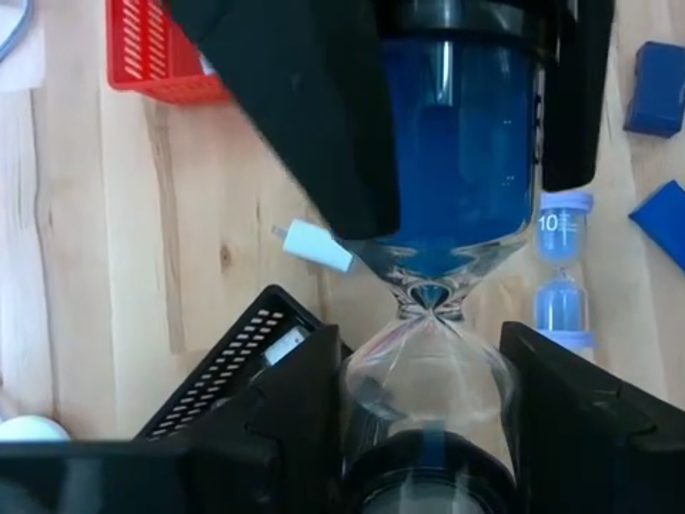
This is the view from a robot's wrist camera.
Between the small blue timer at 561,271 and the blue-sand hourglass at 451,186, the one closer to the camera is the blue-sand hourglass.
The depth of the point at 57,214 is 36.9 centimeters.
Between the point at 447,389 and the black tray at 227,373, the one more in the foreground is the point at 447,389.
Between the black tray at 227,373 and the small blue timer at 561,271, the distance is 24.0 centimeters.
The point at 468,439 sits 7.0 centimeters from the camera.
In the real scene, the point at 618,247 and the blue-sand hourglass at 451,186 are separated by 29.3 centimeters, point to point.
